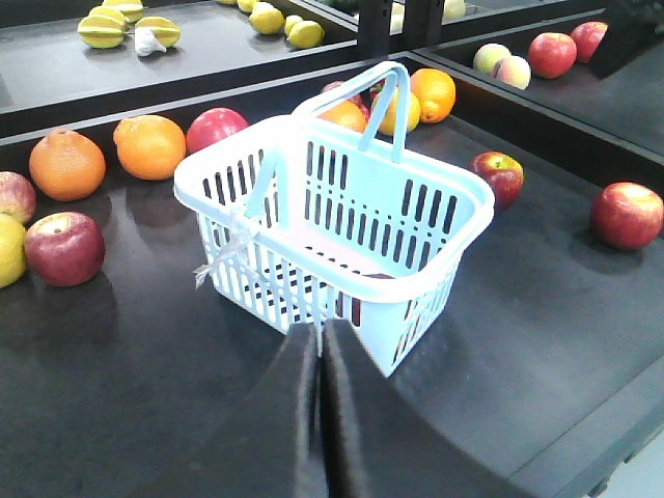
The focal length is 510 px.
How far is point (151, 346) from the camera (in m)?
0.52
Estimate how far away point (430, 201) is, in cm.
52.4
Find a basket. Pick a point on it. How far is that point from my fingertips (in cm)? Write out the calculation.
Where the fingertips would meet: at (320, 356), depth: about 12.0 cm
Basket: at (328, 222), depth: about 64.5 cm
Ahead = object depth - fingertip depth = 64.5 - 12.0 = 52.5 cm
Right of the fingertips: about 1.1 cm
Down from the fingertips: about -3.7 cm
Total distance = sqrt(ahead^2 + right^2 + down^2) = sqrt(52.5^2 + 1.1^2 + (-3.7)^2) = 52.6 cm
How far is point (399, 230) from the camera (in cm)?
58.0
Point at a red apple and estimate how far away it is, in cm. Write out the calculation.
Position in the image: (552, 51)
Opposite edges: (552, 32), (552, 78)
Apparent span = 78 - 32 = 46 px
Real span: about 9.4 cm
Distance = focal length * real span / apparent span = 510 * 9.4 / 46 = 104.2 cm
